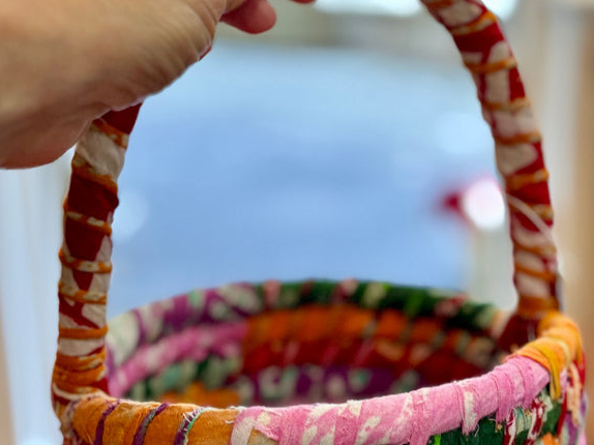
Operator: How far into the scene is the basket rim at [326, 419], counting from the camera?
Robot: About 509 millimetres.
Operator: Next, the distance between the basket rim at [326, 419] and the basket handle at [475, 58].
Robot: About 197 millimetres.
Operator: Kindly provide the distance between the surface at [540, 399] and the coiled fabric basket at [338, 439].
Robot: About 91 millimetres.
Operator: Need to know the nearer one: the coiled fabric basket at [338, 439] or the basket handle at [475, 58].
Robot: The coiled fabric basket.
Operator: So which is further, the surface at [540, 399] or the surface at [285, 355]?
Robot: The surface at [285, 355].
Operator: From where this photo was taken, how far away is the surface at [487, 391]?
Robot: About 529 millimetres.
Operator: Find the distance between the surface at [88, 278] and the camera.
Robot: About 562 millimetres.
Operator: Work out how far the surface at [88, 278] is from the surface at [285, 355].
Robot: About 219 millimetres.
